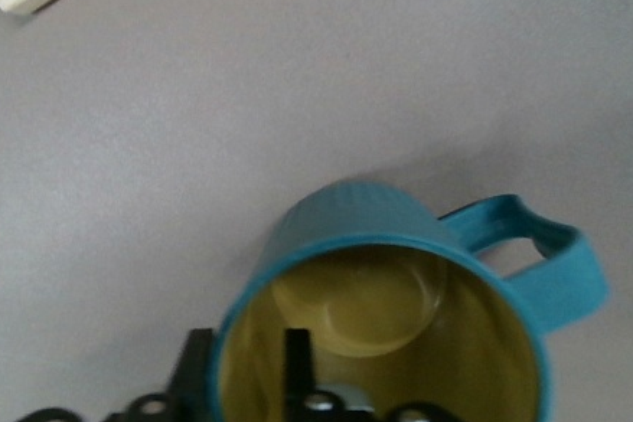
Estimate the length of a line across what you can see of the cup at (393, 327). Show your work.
Physical size ≈ 10.4 cm
Opposite edges: (213, 352), (605, 299)
Size in the image = √((605 - 213)² + (352 - 299)²) = 396 px
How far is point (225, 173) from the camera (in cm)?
24.4
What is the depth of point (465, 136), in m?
0.221
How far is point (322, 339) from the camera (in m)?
0.212
